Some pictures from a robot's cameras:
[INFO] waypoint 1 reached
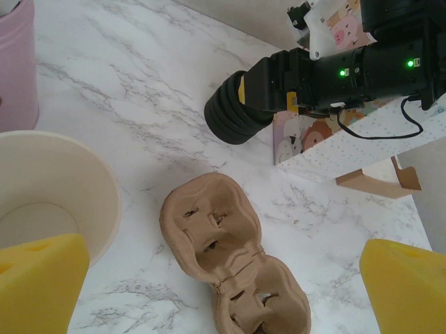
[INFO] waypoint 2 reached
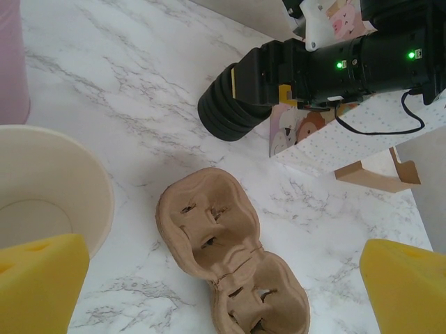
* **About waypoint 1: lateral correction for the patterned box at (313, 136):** Right
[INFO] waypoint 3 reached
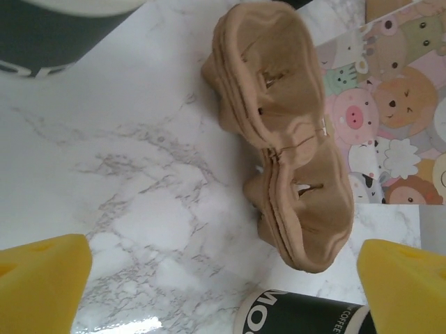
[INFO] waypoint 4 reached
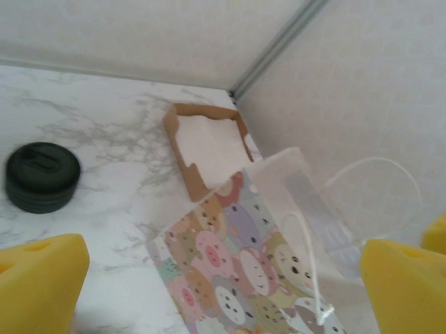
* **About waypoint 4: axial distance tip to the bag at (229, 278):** 13.7 cm
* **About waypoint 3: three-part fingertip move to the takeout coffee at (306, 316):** Right 5.8 cm; down 11.3 cm; forward 4.5 cm
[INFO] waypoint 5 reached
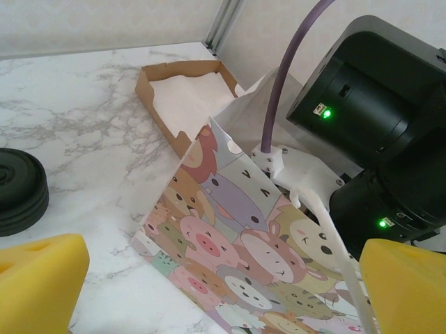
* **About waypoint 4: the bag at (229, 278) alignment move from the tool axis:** Right 0.5 cm; down 19.1 cm
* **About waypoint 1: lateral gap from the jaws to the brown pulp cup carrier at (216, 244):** Left 1.1 cm
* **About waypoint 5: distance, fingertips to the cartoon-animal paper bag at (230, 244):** 13.5 cm
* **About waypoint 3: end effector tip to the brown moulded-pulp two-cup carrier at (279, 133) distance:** 13.2 cm
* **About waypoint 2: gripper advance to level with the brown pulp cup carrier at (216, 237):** 17.2 cm
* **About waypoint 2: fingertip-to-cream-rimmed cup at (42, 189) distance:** 18.1 cm
